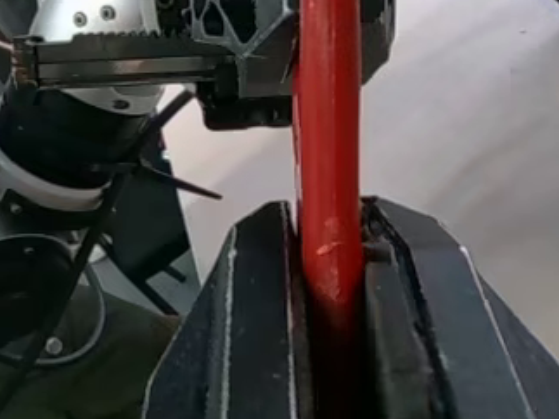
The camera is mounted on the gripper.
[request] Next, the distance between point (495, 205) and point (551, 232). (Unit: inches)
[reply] Somewhere around 1.1 in.
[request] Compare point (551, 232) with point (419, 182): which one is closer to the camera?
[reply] Point (551, 232) sits closer.
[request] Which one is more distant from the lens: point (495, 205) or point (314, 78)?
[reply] It would be point (495, 205).
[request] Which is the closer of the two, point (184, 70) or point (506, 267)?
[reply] Point (184, 70) is closer to the camera.
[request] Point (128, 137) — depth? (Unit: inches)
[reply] It's about 10.9 in away.
